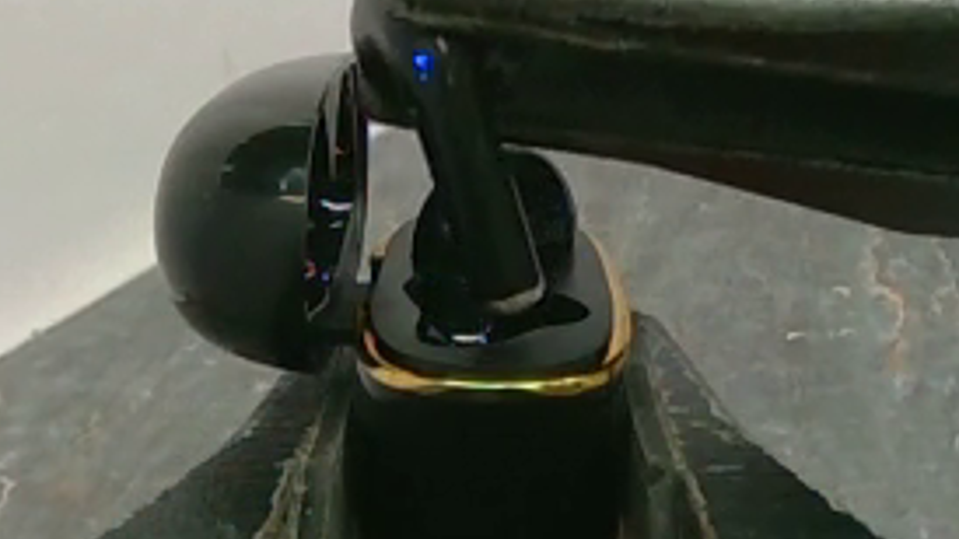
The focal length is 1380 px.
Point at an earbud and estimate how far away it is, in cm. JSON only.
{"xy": [260, 201], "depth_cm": 10.1}
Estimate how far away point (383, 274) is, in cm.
11.3
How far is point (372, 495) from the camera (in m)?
0.114
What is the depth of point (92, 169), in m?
0.811
